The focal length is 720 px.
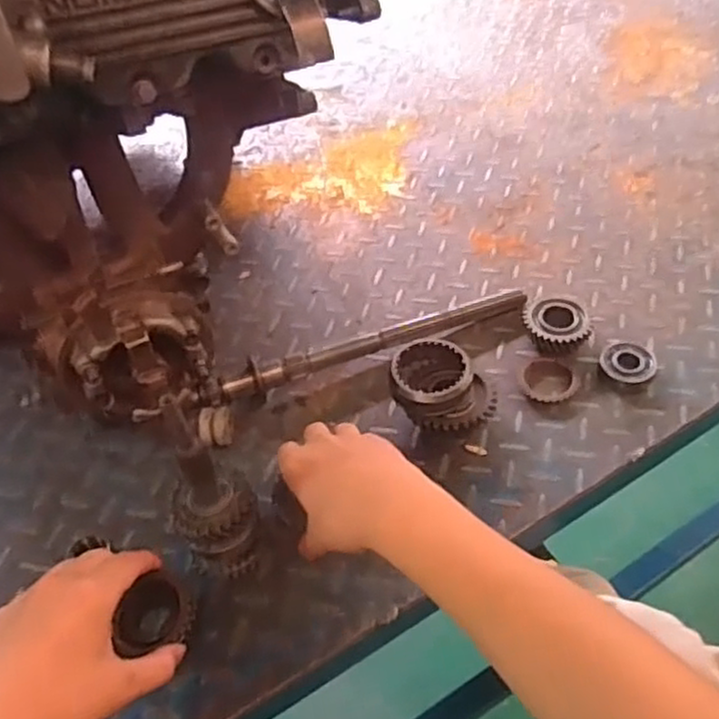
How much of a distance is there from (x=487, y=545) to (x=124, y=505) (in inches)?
12.42

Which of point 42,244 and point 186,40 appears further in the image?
point 42,244

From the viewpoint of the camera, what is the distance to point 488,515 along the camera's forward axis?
0.552 m

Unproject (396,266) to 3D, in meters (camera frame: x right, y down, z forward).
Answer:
(0.046, -0.096, 0.760)

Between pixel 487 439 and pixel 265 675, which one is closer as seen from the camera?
pixel 265 675

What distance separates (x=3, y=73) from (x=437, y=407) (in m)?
0.371

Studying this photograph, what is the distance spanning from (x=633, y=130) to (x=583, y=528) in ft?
2.385

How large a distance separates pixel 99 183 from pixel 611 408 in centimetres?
47.0

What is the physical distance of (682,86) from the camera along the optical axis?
95.6 centimetres

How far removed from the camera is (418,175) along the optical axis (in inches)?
34.27

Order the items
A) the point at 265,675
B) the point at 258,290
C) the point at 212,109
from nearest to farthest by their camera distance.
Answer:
the point at 265,675, the point at 212,109, the point at 258,290

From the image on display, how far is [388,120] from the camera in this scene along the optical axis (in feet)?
3.148

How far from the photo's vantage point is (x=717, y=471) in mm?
1360

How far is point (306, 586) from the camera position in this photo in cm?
52.4

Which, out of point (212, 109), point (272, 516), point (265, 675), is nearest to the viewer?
point (265, 675)

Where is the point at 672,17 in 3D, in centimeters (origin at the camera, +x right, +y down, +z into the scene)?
(49.1, -52.6, 107.7)

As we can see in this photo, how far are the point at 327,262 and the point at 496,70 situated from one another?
45.5 centimetres

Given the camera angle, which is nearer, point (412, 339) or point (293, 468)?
point (293, 468)

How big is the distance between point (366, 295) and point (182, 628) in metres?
0.375

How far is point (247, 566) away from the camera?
0.530 metres

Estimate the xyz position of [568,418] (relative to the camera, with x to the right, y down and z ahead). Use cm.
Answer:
(18.7, 5.3, 60.7)

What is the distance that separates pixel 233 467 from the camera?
607 mm

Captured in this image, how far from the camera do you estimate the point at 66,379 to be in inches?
22.51
